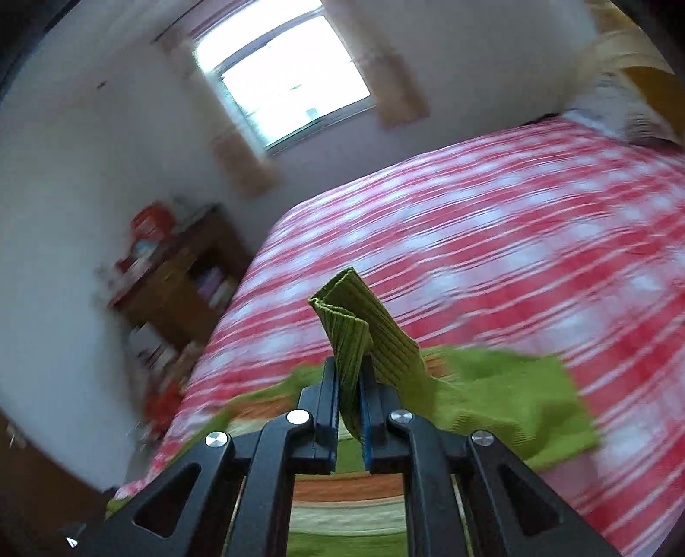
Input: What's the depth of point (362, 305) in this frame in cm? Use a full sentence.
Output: Along the camera's viewing axis, point (362, 305) is 13 cm out.
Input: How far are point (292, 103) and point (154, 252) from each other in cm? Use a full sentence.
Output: A straight line from point (292, 103) to point (154, 252) would be 155 cm long.
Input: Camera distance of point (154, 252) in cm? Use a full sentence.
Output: From the lens, point (154, 252) is about 159 cm away.
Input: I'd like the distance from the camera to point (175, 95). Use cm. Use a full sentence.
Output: The camera depth at point (175, 95) is 157 cm.
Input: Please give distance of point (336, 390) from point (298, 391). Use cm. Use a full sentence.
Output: Between point (336, 390) and point (298, 391), the distance is 33 cm.
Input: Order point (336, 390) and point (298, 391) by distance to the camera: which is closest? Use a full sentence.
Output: Between point (298, 391) and point (336, 390), the nearer to the camera turns out to be point (336, 390).
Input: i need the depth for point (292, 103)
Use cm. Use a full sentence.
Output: Point (292, 103) has a depth from the camera of 177 cm.
